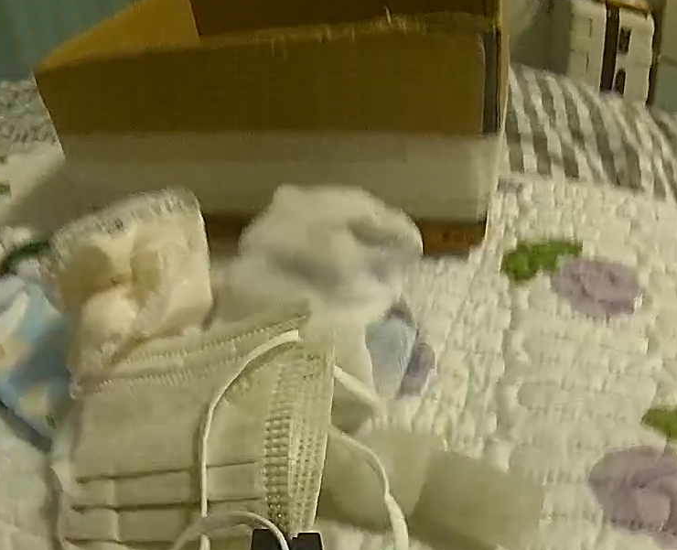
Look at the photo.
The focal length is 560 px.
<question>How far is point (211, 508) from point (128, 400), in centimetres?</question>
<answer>4.6 centimetres or so.</answer>
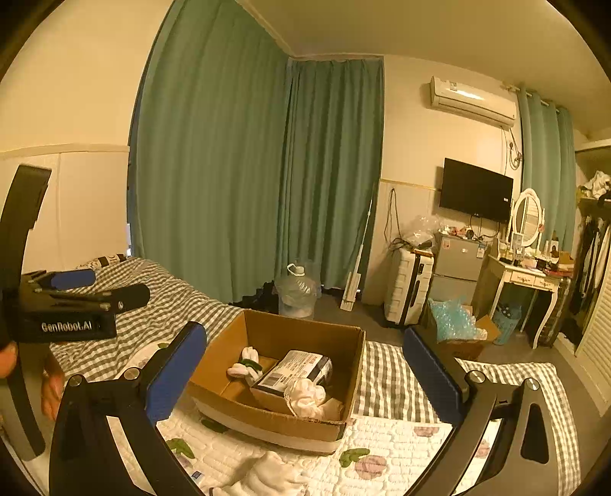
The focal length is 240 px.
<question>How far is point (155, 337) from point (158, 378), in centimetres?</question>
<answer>48.5 centimetres or so.</answer>
